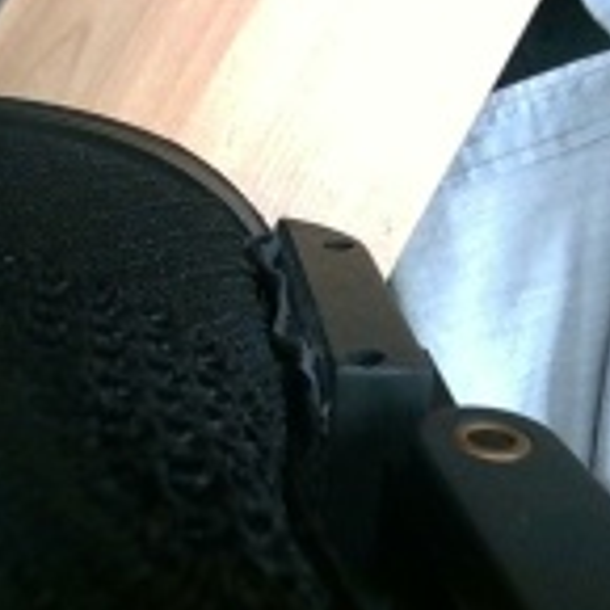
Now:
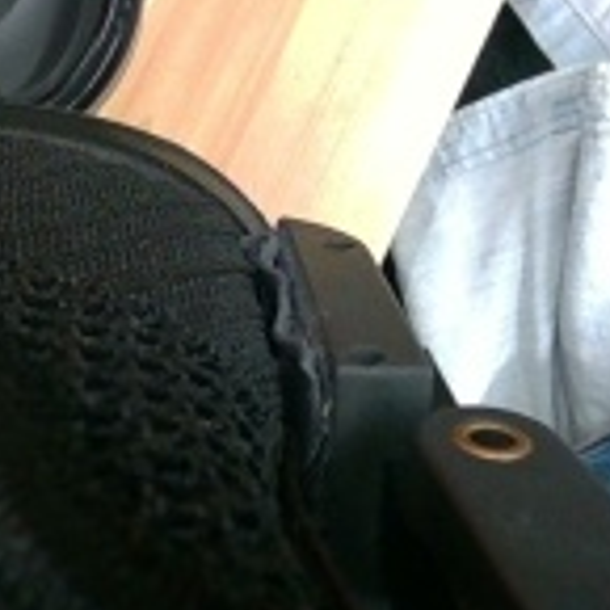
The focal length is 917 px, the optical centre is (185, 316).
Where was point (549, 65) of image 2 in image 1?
[607, 39]
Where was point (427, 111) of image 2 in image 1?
[461, 86]
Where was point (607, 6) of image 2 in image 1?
out of view
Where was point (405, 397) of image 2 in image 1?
on the gripper
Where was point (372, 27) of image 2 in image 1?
out of view
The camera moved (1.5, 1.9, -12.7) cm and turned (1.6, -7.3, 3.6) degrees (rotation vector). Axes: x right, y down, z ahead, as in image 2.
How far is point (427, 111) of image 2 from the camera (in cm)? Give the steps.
In image 1: (461, 86)
Lens distortion: small
Without the rotation = (461, 86) rotated by (-1.6, 7.3, -3.6) degrees = (577, 82)
Disparity in x = 577 − 427 = 150 px
Pixels from centre = 577 − 185 = 392 px
Depth = (focal length × move right − pixels from centre × move ahead) / disparity = (917 × 1.5 − 392 × (-12.7)) / 150 = (1375.5 − (-4978.4)) / 150 = 6353.9 / 150 = 42.4 cm
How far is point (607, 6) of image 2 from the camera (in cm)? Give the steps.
In image 1: out of view, so can't triangulate
Estimated depth ≈ 45.5 cm
